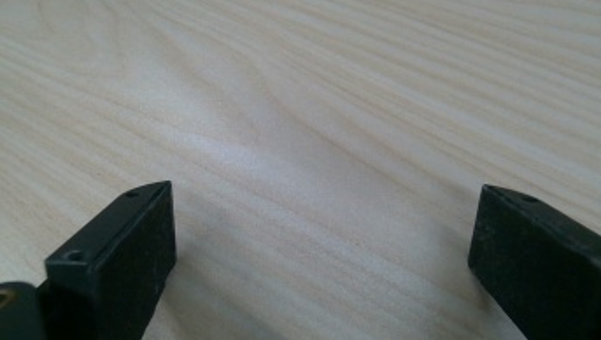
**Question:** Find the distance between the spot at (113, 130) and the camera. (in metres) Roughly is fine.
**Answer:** Estimated at 0.12m.

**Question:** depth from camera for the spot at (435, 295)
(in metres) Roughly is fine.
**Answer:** It's 0.10m away.

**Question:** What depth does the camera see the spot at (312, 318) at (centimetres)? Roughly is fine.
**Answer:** Approximately 10cm.

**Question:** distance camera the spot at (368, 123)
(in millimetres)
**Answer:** Depth: 126mm.

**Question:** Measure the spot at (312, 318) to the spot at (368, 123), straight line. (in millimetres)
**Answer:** approx 64mm

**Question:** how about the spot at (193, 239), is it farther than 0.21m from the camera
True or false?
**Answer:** False

